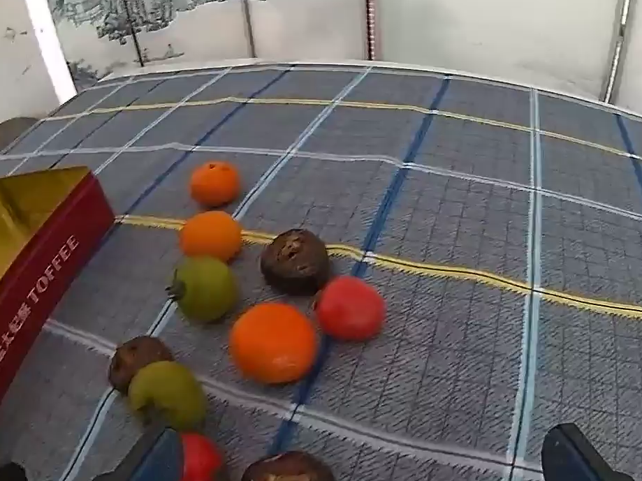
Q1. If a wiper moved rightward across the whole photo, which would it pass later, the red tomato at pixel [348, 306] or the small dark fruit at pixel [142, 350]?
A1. the red tomato

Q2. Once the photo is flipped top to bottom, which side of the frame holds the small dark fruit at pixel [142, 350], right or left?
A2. left

